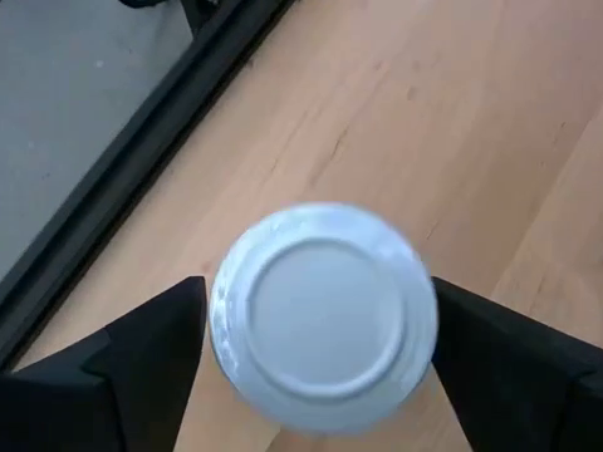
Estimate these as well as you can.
nearer the camera? the black frame rail at column 119, row 188 or the white lid at column 323, row 313
Answer:
white lid
nearer the camera? the point at column 225, row 431 or the point at column 186, row 332
Answer:
point at column 186, row 332
nearer the camera? the point at column 16, row 231 or the point at column 235, row 175
Answer:
point at column 235, row 175
nearer the camera? the point at column 196, row 40 or the point at column 54, row 118
Answer:
point at column 196, row 40
How far into the scene is the point at column 33, row 53, counting from the camera, in centimetres? Just the number.
Answer:
112.3
what's the real distance the white lid at column 323, row 313 to the black frame rail at column 119, row 188
Use centimetres. Just the number.
Answer:
13.0
What's the length of the vector from the point at column 33, row 53 to the point at column 54, row 118, in centimetres? Just the number.
Answer:
22.1
